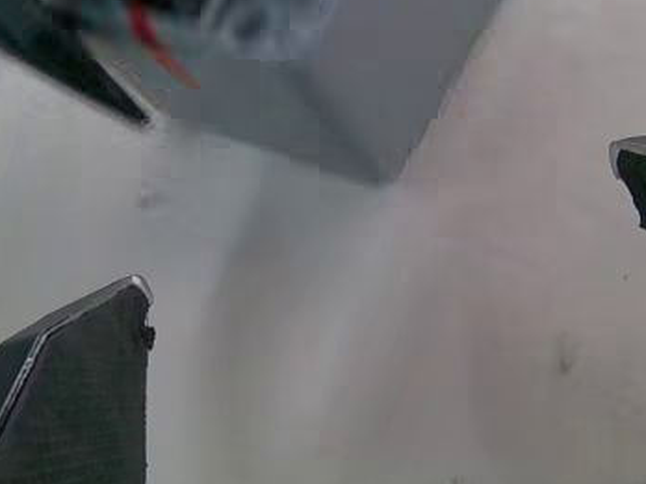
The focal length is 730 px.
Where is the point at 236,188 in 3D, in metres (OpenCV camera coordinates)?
(-0.018, -0.012, 0.158)

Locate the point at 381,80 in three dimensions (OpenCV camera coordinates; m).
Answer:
(0.011, -0.030, 0.134)

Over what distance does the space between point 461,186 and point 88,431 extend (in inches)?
3.36

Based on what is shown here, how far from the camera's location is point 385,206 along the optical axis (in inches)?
5.68

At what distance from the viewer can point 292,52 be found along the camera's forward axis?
0.380 ft

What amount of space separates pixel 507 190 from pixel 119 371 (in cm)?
7.9

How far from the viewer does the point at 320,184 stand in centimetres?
15.1

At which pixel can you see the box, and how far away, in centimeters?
(357, 2), 12.2 centimeters

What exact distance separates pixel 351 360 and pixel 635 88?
0.075 meters

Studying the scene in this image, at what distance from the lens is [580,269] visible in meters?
0.127

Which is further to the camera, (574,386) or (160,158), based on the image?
(160,158)

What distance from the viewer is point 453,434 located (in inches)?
4.80

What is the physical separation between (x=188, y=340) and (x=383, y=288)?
0.130ft

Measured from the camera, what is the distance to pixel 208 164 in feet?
0.534

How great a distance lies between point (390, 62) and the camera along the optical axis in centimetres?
13.4

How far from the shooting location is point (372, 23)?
127 millimetres
